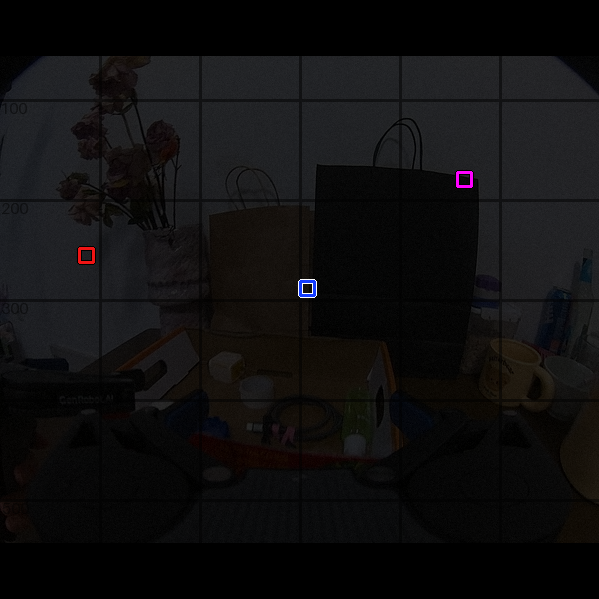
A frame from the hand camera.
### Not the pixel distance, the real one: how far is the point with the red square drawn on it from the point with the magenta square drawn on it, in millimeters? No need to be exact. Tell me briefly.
Roughly 957 mm in a straight line.

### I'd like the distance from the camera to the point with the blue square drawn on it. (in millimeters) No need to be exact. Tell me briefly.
472 mm from the camera.

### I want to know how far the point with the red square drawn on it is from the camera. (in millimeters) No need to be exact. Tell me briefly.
I'd estimate 648 mm.

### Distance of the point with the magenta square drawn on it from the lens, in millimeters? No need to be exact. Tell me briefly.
The point with the magenta square drawn on it sits about 314 mm away.

